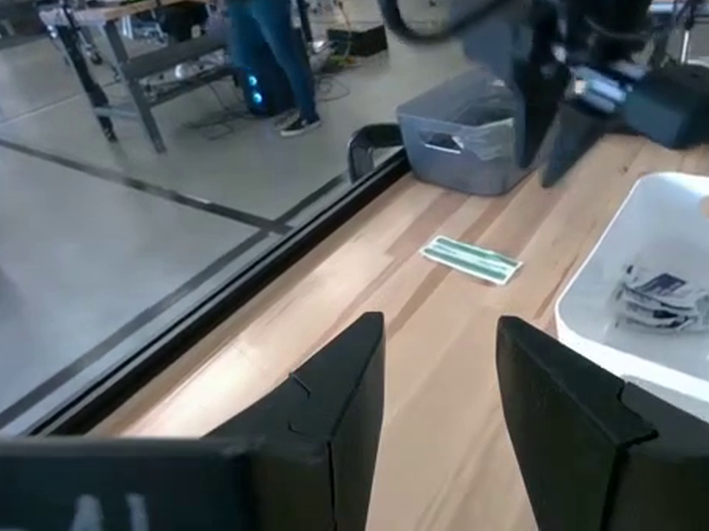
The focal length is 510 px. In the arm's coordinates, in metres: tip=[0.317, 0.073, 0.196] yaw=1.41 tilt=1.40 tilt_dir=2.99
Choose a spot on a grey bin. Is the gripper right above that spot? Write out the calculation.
Grey bin: pixel (466, 137)
Spot straight below the gripper: below the picture
Offset right in the picture ≈ 0.044 m
Offset up in the picture ≈ 0.414 m
Picture right, in the arm's axes = (cos(yaw), sin(yaw)) = (cos(1.41), sin(1.41)) = (0.160, 0.987)
Picture up, in the arm's axes = (-sin(yaw), cos(yaw)) = (-0.987, 0.160)
Move = offset right × picture right + offset up × picture up = 0.044 × (0.160, 0.987) + 0.414 × (-0.987, 0.160) = (-0.402, 0.110) m
Target = tip + move = (0.317, 0.073) + (-0.402, 0.110) = (-0.085, 0.183) m
Distance to move = √((-0.402)² + 0.110²) = 0.417 m
Lined up (within 0.02 m)? 0.417 ≥ 0.02, so no
